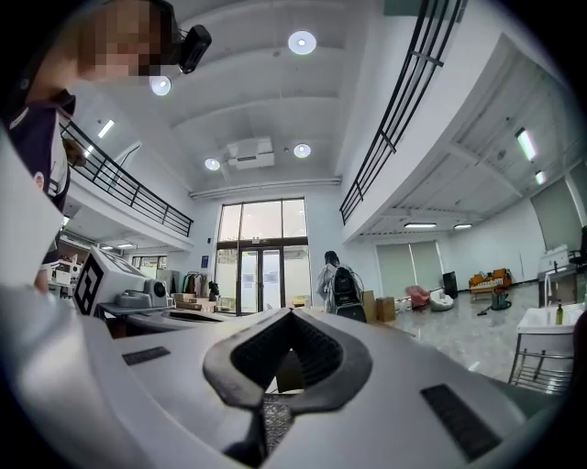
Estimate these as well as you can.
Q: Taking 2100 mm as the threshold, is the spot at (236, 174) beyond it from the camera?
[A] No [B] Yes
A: B
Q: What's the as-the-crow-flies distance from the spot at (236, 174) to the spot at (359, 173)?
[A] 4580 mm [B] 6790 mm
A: A
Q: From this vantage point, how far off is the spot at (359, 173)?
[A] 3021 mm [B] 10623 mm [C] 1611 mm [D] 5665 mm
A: A
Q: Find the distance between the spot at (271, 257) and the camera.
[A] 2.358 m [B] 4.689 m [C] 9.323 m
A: B
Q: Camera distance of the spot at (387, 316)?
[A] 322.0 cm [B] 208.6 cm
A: A
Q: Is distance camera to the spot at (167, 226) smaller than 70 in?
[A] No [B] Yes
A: A
